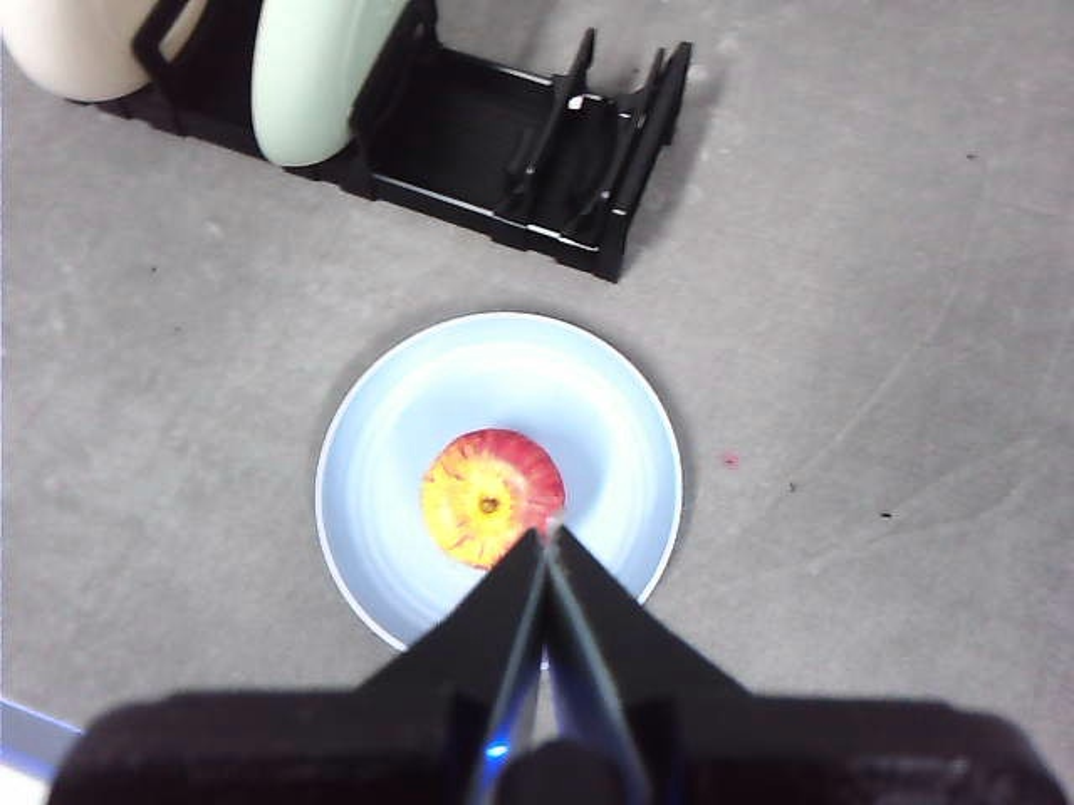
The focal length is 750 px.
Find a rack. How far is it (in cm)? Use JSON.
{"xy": [479, 113], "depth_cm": 50.2}
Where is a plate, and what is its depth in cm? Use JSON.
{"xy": [534, 376], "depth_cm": 45.4}
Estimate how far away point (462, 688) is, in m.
0.079
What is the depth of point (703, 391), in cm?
44.9
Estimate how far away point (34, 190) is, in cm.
49.5
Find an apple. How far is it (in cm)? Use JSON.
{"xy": [494, 485], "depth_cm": 37.1}
